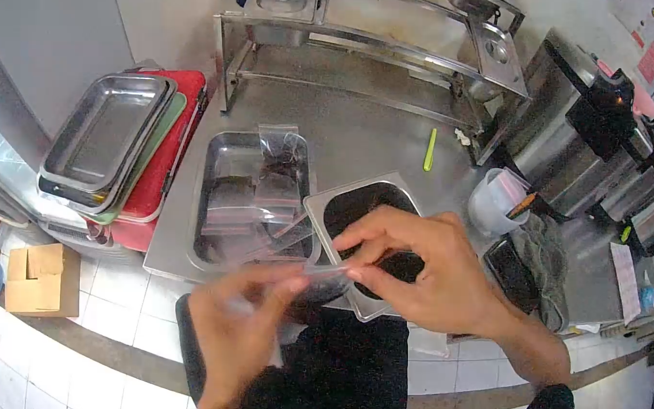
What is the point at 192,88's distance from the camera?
545 mm

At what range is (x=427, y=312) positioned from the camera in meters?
0.190

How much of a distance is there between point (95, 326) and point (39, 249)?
1.519 ft

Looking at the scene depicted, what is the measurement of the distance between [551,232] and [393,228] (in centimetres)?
64.5

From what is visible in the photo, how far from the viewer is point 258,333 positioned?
203mm

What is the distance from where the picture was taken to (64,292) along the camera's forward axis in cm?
97.8

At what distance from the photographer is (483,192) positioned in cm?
52.5

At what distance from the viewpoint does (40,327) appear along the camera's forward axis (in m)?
0.919

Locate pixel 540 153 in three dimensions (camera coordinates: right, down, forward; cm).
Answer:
(51.5, -12.5, 56.4)

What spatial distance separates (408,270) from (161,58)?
32.75 inches

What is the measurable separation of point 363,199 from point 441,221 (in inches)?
9.04

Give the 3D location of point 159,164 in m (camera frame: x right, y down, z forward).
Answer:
(-0.298, -0.075, 0.468)

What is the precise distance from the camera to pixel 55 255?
0.898 metres

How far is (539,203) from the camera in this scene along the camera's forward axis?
1.994 feet

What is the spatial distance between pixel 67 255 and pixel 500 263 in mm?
1655

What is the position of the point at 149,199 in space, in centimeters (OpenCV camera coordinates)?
(-31.5, -1.2, 46.4)

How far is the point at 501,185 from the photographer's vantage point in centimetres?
51.8
